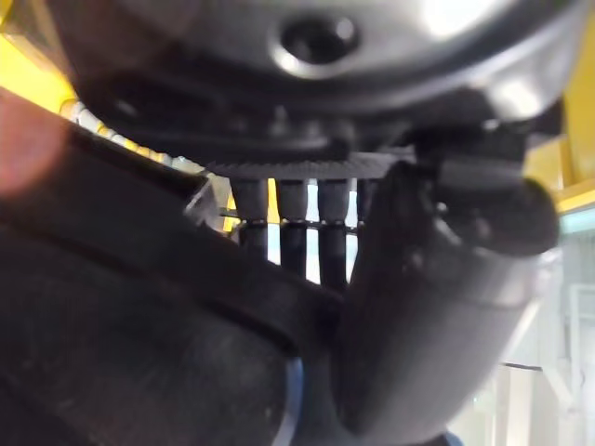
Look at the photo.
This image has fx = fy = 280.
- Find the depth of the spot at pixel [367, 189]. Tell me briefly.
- Estimated at 106 millimeters.
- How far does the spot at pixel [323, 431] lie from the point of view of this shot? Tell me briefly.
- Close to 73 millimeters.
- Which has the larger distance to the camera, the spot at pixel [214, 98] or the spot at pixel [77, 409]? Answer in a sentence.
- It's the spot at pixel [77, 409].
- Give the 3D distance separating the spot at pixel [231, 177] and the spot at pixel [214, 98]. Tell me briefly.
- Roughly 69 millimeters in a straight line.
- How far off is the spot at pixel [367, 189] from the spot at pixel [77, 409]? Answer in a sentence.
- The distance is about 114 millimeters.
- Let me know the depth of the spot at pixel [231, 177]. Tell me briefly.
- 111 millimeters or so.
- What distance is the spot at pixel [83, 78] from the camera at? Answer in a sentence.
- It's 44 millimeters away.
